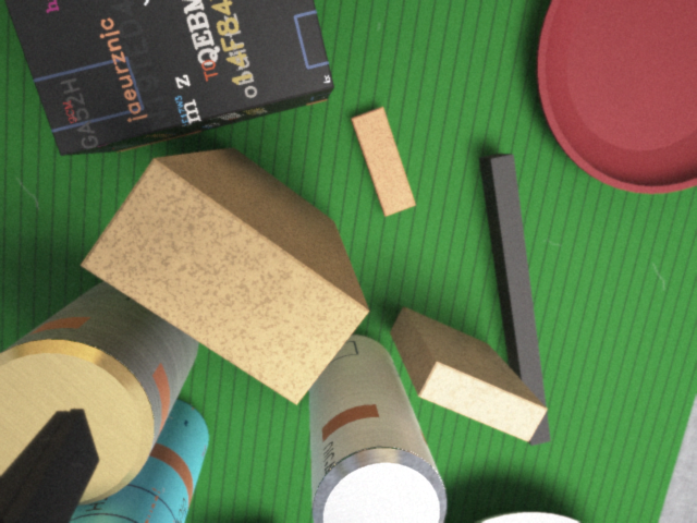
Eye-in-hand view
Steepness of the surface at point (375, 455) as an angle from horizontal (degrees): 45
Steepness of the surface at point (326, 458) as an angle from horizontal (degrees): 90
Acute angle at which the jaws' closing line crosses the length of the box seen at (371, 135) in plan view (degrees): 70
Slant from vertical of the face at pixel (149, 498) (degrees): 0
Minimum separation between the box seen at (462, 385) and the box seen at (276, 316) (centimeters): 6.5
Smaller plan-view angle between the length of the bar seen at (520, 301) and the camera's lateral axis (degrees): 79
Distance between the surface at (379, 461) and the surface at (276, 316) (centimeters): 8.9
